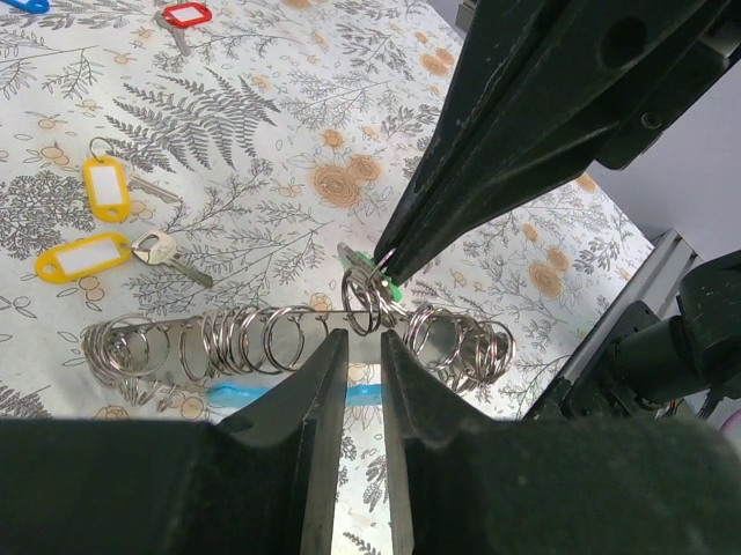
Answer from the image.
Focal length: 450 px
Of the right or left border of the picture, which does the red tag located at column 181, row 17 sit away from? right
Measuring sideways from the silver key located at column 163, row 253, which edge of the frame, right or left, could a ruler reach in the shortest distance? left
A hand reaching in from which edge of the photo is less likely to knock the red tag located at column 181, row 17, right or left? right
